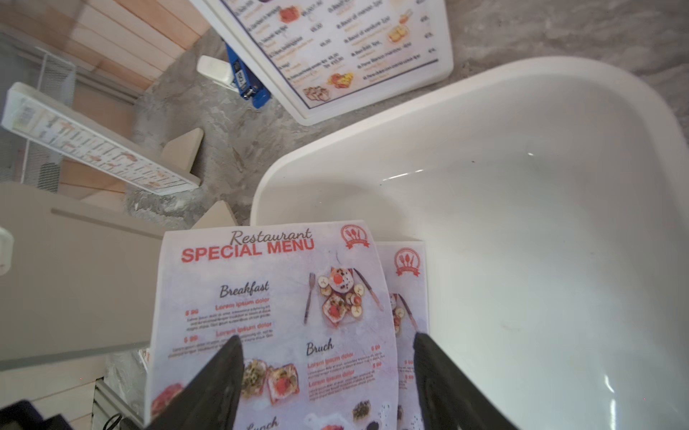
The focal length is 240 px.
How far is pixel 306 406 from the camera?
0.455ft

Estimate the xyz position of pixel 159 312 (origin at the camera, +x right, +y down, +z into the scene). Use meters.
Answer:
(-0.089, 0.049, 0.126)

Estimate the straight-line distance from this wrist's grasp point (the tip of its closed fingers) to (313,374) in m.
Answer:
0.06

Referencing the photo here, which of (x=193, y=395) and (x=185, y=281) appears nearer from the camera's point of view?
(x=193, y=395)

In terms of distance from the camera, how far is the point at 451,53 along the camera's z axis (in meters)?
0.19

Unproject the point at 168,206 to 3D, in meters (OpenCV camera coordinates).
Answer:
(-0.342, -0.010, 0.507)

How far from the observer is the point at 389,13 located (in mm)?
175

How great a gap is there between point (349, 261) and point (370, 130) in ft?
0.29

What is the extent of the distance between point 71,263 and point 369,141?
287 mm

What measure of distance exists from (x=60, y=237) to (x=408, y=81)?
34.8cm

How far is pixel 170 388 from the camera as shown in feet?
0.39

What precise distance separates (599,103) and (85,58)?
35.37 inches

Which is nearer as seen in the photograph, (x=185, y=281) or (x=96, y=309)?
(x=185, y=281)

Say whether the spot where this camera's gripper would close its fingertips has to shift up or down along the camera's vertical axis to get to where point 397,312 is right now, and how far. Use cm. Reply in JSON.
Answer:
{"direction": "down", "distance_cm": 2.6}

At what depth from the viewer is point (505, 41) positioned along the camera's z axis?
0.19 meters

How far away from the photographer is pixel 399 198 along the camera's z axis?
21.9 centimetres

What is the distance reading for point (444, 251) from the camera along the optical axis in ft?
0.64

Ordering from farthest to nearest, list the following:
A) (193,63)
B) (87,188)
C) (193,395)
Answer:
(87,188) → (193,63) → (193,395)

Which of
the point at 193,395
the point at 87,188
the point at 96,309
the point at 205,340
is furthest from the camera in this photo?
the point at 87,188

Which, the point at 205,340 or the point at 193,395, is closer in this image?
the point at 193,395

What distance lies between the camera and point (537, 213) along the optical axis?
0.16 m

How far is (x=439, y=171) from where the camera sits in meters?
0.20

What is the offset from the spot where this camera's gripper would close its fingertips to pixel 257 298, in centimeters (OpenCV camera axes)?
(-4.4, -0.3, 4.7)

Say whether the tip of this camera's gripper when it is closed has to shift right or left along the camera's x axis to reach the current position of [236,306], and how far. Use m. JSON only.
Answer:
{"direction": "left", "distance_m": 0.055}

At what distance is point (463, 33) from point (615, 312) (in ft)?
0.69

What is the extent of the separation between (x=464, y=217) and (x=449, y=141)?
5.6 cm

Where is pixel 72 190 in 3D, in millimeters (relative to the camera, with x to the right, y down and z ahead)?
(-645, -50, 600)
